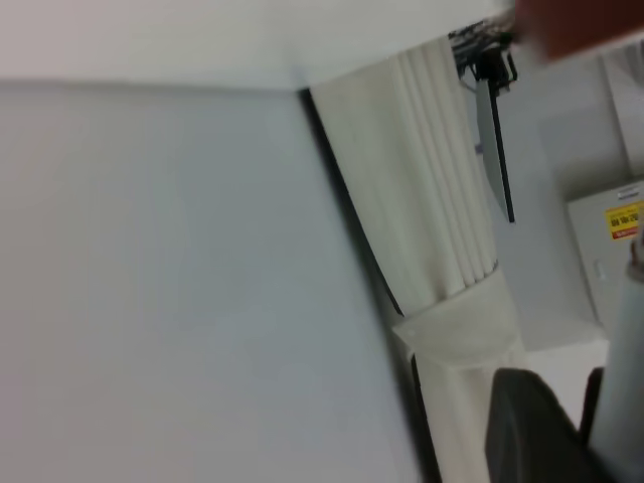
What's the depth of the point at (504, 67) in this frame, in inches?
About 72 in from the camera.
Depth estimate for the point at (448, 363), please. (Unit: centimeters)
Close to 75 cm.
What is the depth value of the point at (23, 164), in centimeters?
Approximately 36 cm.
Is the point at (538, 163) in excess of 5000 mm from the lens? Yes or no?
no
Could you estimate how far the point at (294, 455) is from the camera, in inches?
Roughly 22 in from the viewpoint.
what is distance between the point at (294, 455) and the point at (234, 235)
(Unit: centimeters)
I get 20 cm.
